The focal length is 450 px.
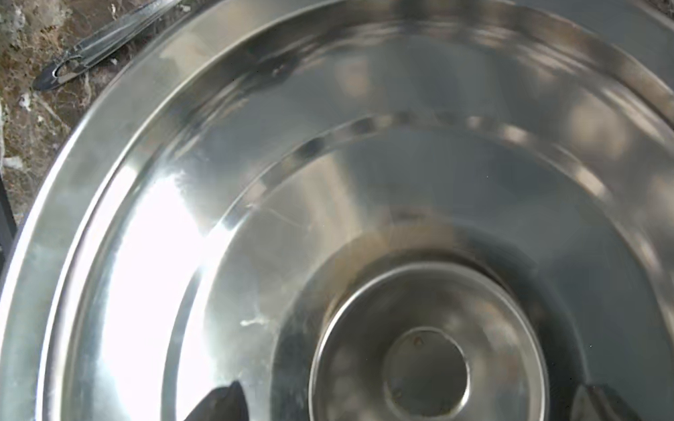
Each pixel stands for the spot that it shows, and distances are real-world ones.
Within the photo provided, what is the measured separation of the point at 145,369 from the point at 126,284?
0.082 ft

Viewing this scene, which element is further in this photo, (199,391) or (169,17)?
(169,17)

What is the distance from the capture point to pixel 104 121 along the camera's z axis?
0.155 meters

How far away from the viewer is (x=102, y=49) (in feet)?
1.132

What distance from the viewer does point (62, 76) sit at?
0.351m

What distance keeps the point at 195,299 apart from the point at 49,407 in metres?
0.048

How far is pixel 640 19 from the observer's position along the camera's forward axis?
0.128 m

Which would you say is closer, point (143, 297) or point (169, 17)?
point (143, 297)

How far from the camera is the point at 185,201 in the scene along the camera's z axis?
157 millimetres

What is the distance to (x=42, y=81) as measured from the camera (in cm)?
35.2

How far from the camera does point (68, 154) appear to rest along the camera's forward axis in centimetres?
15.6

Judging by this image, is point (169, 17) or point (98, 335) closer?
point (98, 335)

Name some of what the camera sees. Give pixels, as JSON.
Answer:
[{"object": "flat steel lid", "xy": [253, 150]}]

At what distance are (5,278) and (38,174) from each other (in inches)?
8.88

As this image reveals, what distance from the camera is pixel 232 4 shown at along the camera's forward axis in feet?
0.493

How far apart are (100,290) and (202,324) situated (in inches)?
1.36

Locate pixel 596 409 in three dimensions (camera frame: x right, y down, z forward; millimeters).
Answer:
(48, 34, 82)

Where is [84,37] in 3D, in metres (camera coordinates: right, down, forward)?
(-0.180, -0.119, 0.345)
